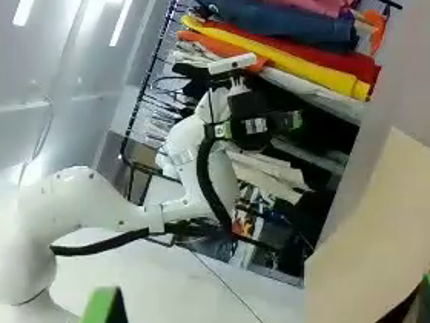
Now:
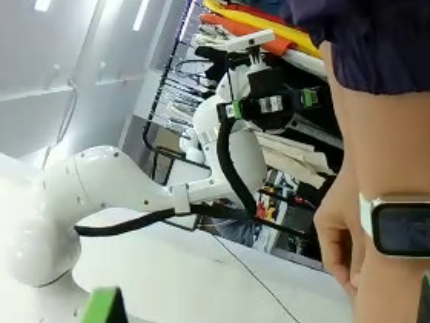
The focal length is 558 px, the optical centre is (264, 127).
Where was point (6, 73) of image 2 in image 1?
out of view
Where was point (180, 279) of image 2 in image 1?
[158, 294]
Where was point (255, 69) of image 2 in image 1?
[236, 92]
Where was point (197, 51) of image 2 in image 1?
[174, 68]
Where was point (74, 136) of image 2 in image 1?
[50, 151]
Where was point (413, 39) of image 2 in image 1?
moved
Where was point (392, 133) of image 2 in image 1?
moved
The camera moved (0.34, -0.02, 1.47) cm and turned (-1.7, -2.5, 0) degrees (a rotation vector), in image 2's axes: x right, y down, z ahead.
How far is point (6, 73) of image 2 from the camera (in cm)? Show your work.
Same point in image 1: out of view, so can't triangulate
Depth by eye ≈ 304.6 cm
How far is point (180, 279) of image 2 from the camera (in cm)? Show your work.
Same point in image 1: (158, 294)
Lens distortion: too large to triangulate
Depth by eye ≈ 183.4 cm
